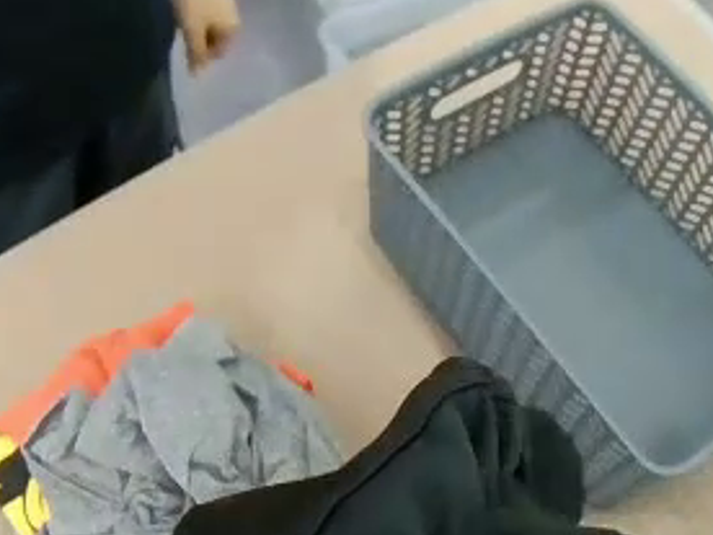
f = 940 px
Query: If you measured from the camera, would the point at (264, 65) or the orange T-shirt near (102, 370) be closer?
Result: The orange T-shirt near (102, 370).
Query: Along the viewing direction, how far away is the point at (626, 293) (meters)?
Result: 0.680 m.
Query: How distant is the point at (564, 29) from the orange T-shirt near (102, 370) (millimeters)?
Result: 405 mm.
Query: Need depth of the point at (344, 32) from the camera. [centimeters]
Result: 179.4 cm.
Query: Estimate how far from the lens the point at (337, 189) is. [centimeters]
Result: 71.2 cm.
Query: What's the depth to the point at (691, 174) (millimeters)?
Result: 664 mm.
